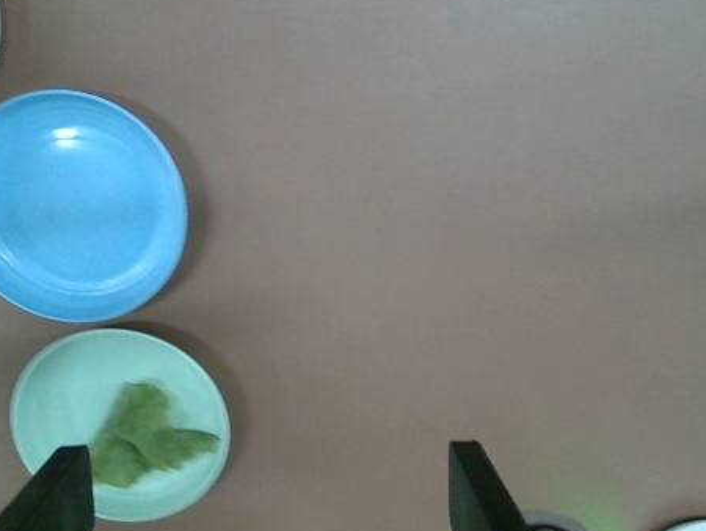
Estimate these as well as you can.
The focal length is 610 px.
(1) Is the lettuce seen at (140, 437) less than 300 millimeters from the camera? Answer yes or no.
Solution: No.
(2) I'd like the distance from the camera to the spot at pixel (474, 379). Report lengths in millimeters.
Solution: 578 millimeters.
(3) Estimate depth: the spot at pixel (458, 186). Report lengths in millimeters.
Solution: 523 millimeters.
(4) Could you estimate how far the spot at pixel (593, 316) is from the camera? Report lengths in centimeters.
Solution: 56.6 centimeters.
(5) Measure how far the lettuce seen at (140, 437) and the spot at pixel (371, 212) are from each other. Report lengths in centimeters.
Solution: 29.3 centimeters.
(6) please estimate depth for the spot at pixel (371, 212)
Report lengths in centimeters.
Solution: 52.6 centimeters.
